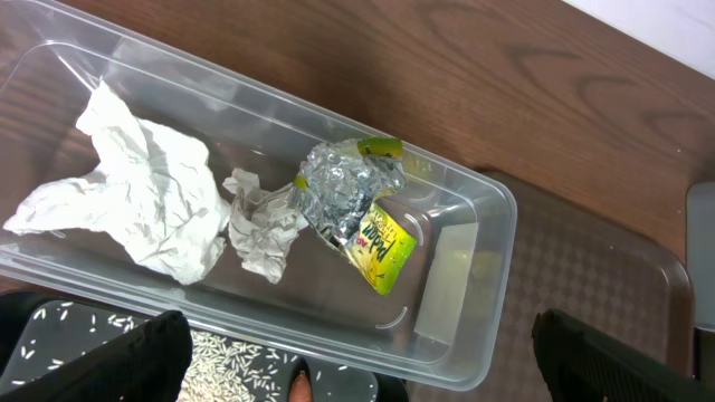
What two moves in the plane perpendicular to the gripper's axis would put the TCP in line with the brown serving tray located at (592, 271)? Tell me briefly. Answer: Shift 23.9 cm right and 15.6 cm down.
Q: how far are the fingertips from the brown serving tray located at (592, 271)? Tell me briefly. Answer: Looks like 36.7 cm.
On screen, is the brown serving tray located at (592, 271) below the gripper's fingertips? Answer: No.
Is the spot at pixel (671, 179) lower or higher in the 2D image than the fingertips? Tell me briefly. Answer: The spot at pixel (671, 179) is higher in the 2D image.
